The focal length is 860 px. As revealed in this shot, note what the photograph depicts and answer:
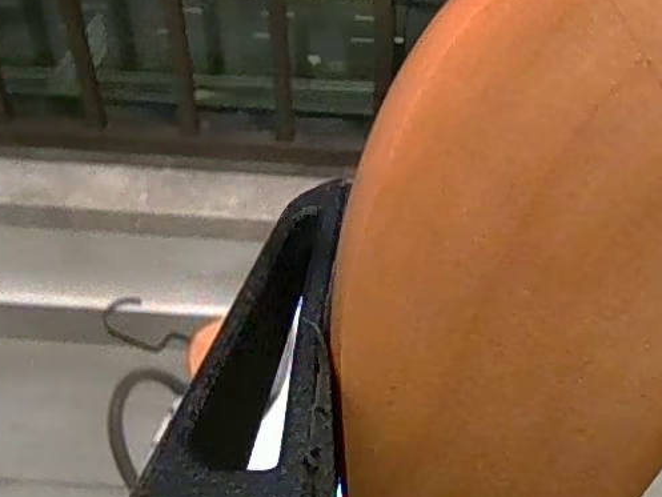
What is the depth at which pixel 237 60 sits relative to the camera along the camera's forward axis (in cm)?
113.1

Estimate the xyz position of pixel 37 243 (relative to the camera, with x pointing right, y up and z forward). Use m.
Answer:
(-0.395, 0.009, 1.239)

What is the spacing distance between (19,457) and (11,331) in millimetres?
220

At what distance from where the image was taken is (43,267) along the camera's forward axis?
126.2cm

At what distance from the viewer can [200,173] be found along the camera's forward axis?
118.7 centimetres

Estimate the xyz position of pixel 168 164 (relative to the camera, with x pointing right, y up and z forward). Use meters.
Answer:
(-0.212, 0.114, 1.195)

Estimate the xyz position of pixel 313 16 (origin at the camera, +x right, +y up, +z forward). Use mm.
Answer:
(-17, 285, 1066)

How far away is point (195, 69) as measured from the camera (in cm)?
113.7

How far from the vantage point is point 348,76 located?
1.123 meters

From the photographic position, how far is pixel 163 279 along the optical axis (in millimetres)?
1246

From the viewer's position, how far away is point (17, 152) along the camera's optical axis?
3.994ft

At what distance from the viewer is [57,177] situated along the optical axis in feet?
3.924

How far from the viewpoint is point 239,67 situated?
3.730 ft
